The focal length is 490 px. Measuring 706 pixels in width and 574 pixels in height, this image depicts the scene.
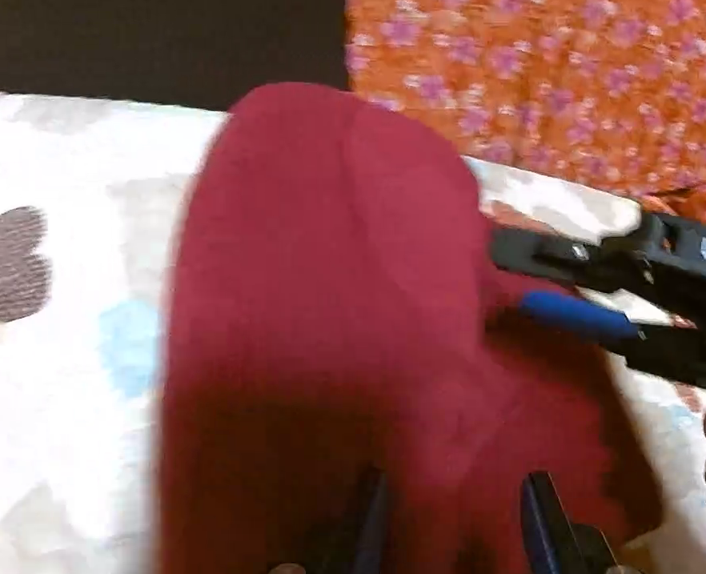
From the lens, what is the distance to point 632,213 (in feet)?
1.892

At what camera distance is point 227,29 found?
0.375 metres

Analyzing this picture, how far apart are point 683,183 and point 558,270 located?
0.544m

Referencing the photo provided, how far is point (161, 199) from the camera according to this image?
0.286 metres

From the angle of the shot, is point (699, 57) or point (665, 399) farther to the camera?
point (699, 57)

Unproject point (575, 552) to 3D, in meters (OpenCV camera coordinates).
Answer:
(0.038, 0.047, 0.072)

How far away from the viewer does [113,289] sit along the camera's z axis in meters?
0.235

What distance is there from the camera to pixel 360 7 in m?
0.386

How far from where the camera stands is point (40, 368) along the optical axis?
0.632 ft

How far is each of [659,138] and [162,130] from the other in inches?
21.70

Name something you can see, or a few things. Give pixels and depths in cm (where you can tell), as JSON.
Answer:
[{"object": "dark red garment", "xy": [330, 340]}, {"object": "orange flowered sheet", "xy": [579, 5], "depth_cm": 39.2}]

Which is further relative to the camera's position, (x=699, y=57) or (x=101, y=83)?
(x=699, y=57)

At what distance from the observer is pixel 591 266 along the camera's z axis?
0.170 meters

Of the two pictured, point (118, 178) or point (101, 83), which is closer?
point (118, 178)

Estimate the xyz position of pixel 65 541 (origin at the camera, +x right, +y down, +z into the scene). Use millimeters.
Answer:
(-115, 87, 146)

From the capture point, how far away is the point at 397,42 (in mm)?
416

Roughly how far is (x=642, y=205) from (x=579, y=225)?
0.625 ft

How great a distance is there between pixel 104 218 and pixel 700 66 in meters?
0.608
